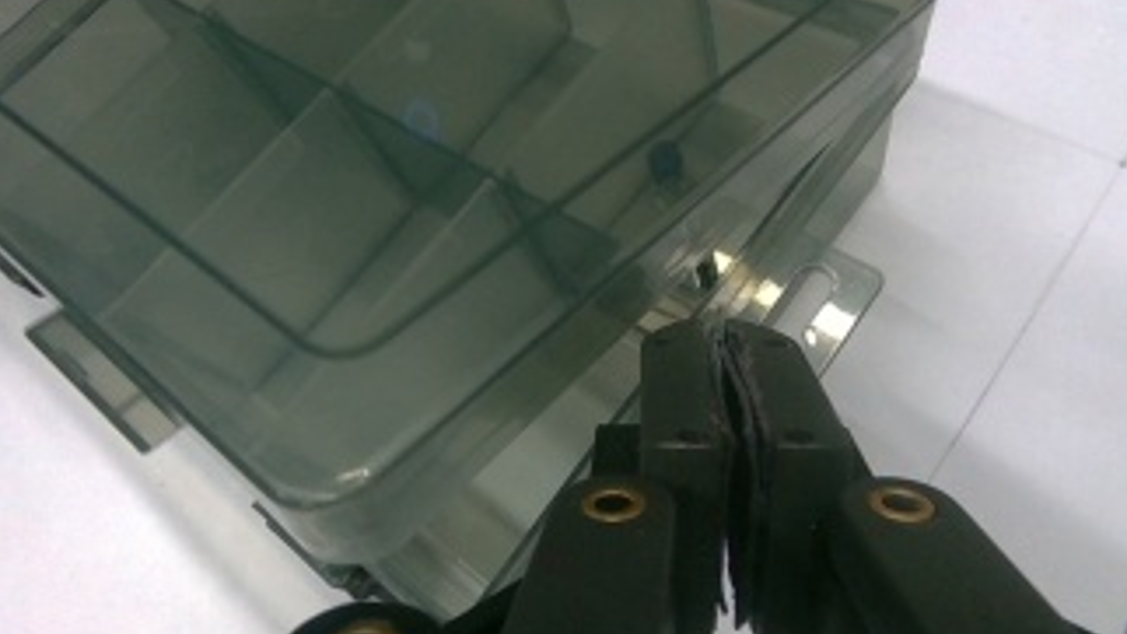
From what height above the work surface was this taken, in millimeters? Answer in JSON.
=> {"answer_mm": 148}
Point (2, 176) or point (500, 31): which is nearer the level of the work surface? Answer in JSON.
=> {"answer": "point (500, 31)"}
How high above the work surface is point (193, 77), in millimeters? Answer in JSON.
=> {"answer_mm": 35}
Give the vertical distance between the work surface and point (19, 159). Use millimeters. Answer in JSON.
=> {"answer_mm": 44}
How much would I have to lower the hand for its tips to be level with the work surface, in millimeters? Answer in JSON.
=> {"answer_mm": 42}
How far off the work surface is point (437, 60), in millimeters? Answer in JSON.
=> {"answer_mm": 27}
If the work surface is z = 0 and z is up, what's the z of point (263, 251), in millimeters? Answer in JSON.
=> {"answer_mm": 26}
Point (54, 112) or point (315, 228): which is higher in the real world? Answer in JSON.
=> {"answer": "point (54, 112)"}
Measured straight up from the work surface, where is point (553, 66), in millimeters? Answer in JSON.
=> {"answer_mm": 0}
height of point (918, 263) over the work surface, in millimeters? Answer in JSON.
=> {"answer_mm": 0}
